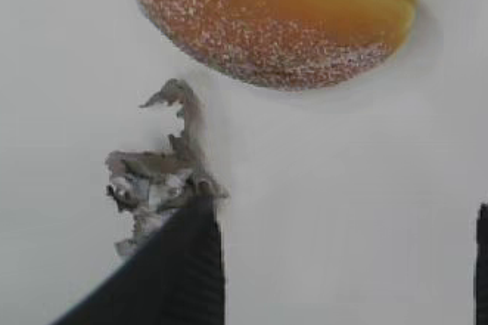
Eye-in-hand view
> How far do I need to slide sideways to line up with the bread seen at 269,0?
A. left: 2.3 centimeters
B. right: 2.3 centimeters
A
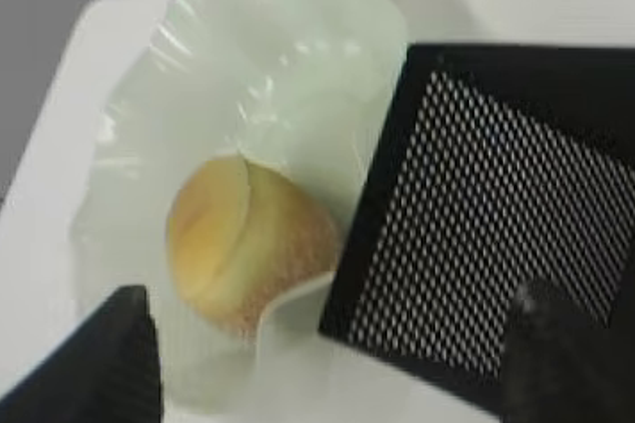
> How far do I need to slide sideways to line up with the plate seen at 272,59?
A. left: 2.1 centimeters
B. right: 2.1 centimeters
A
